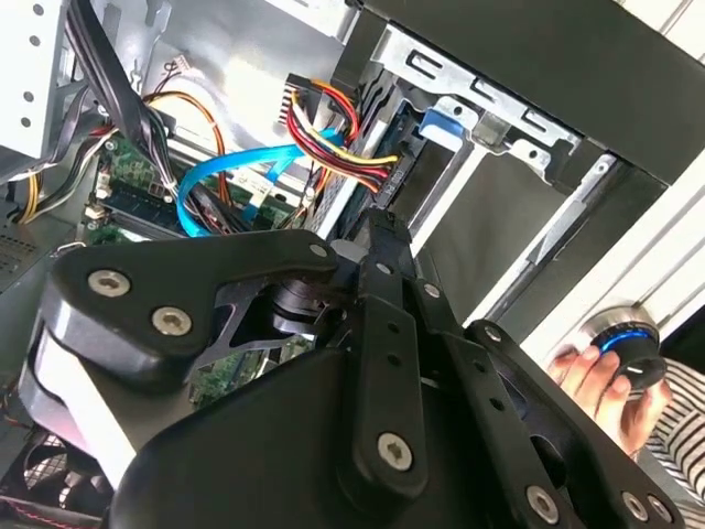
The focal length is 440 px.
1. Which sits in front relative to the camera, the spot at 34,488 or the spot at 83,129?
spot at 83,129
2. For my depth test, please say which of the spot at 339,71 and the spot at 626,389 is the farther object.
spot at 626,389
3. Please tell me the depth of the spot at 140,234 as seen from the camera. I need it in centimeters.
33.7
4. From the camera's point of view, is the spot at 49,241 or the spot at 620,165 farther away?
spot at 49,241
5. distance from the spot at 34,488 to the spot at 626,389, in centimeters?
47.9
